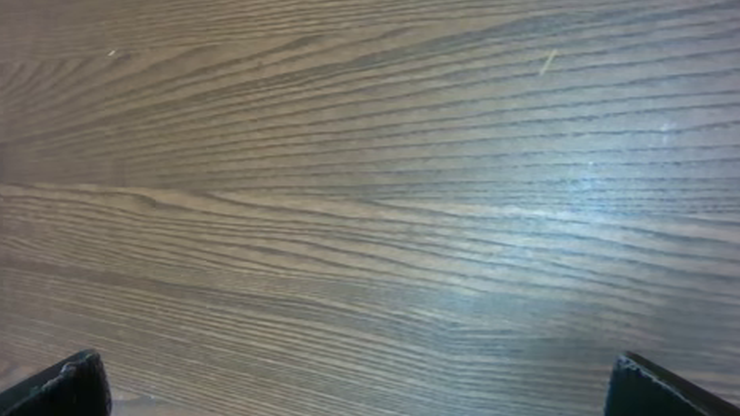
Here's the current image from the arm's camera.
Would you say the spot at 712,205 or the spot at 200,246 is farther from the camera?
spot at 200,246

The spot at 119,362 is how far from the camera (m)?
0.411

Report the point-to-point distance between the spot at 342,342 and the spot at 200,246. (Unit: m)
0.136

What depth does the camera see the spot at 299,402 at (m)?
0.350

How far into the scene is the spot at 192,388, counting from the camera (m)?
0.383

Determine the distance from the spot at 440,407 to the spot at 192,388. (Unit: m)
0.188

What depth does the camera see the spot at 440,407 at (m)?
0.316

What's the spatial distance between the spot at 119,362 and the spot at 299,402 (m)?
0.166

